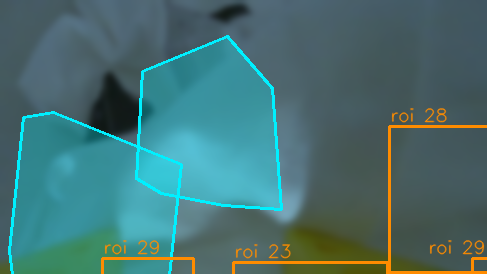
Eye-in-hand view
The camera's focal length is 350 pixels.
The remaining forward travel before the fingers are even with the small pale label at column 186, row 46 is 18 centimeters.
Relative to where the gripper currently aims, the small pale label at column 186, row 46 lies 1 centimeter to the left and 1 centimeter up.
